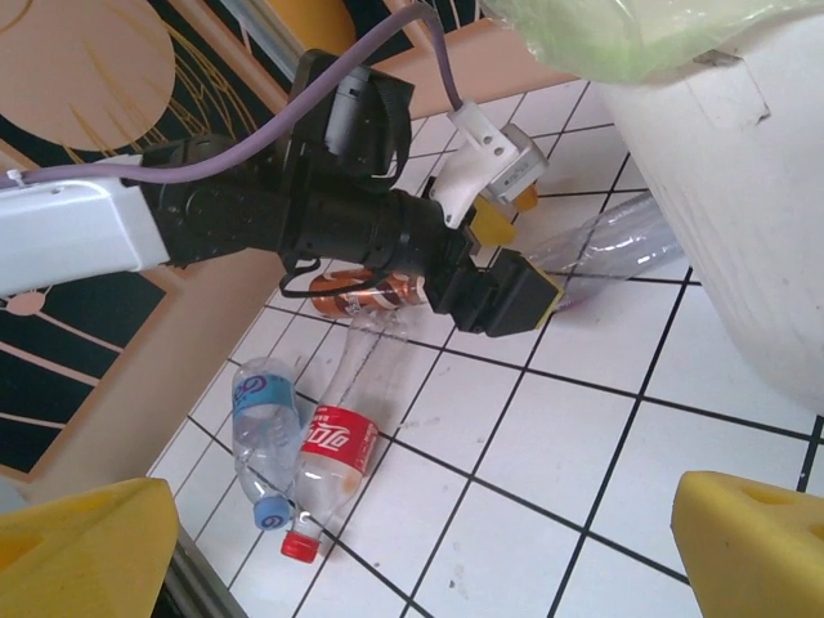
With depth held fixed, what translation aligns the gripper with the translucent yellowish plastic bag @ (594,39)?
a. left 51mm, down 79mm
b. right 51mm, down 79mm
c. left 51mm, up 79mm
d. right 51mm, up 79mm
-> d.
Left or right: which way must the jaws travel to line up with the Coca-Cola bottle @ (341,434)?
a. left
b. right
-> a.
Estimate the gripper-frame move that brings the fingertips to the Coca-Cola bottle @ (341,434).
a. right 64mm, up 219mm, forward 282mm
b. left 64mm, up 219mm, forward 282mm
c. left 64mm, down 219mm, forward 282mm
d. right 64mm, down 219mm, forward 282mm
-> c.
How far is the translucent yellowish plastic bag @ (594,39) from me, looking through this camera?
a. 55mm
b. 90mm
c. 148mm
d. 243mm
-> c.
